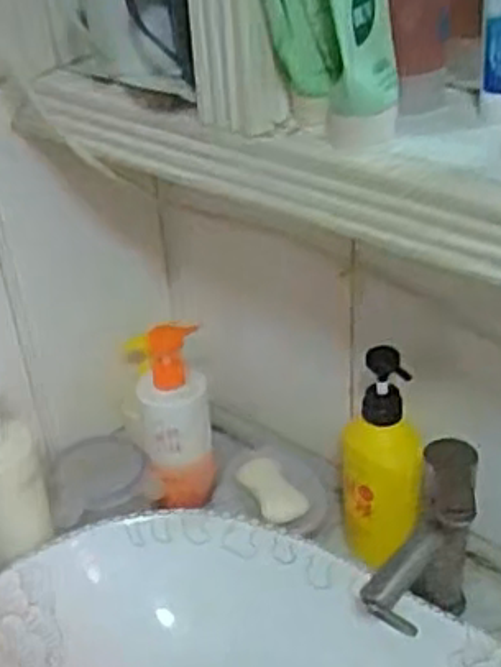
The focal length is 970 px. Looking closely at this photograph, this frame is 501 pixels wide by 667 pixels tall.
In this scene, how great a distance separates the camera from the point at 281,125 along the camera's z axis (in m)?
0.667

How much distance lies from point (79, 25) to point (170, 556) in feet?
1.548

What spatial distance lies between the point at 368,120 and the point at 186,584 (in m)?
0.487

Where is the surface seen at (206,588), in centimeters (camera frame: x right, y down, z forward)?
(-4.2, 24.4, 89.9)

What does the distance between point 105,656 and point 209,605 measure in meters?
0.109

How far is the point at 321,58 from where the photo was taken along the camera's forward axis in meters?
0.636

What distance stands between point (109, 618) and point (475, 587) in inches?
13.79

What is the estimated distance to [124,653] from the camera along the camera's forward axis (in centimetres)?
88.1

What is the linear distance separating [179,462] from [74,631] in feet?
0.643

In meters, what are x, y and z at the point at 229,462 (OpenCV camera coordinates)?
(-0.023, 0.139, 1.021)

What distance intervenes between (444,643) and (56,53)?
58.0 cm

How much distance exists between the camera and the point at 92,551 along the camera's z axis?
914mm

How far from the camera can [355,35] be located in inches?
23.70

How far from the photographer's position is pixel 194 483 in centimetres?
97.7

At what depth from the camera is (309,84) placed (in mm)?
650

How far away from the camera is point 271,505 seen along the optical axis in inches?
38.44

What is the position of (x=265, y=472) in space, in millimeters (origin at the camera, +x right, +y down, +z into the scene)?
(15, 145, 995)

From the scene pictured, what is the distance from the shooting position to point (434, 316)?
2.614 feet
